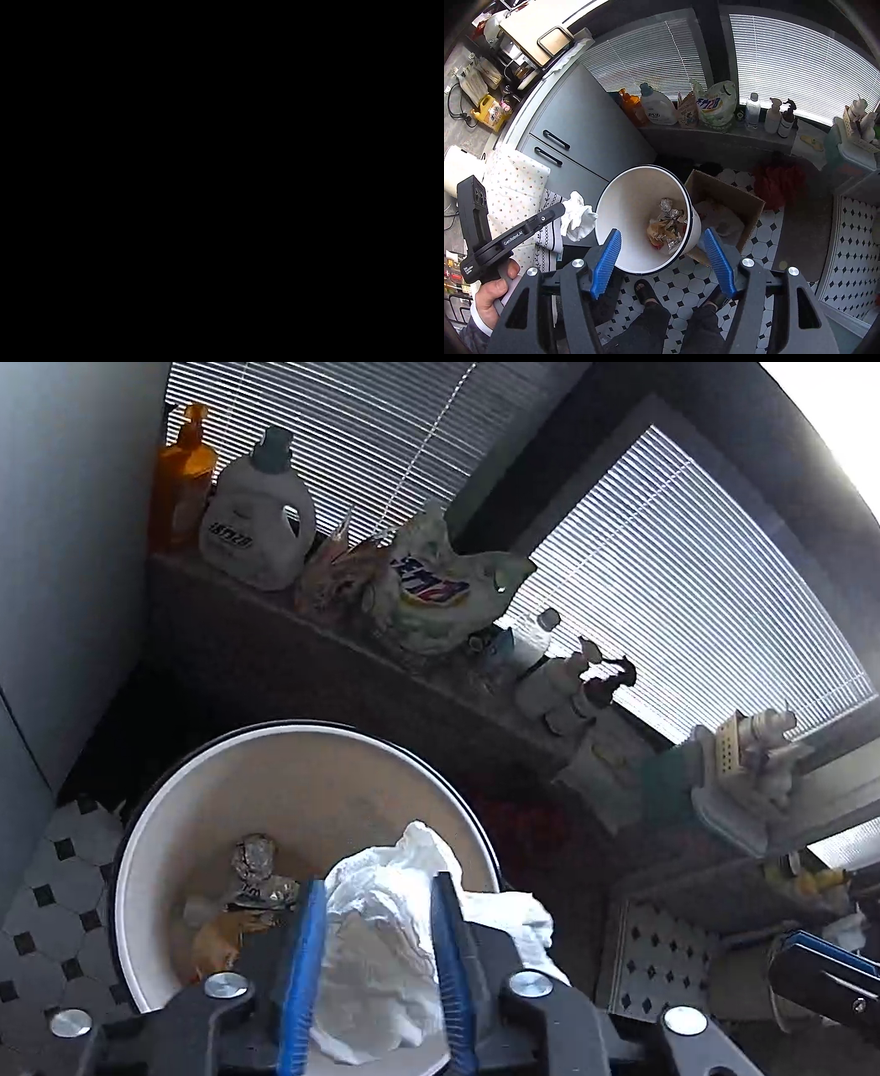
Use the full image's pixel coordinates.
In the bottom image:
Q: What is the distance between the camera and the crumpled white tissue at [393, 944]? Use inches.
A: approx. 4.8 inches
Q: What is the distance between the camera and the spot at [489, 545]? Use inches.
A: approx. 28.7 inches
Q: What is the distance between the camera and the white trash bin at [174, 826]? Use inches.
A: approx. 10.9 inches
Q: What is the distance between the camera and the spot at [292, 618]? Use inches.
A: approx. 29.1 inches
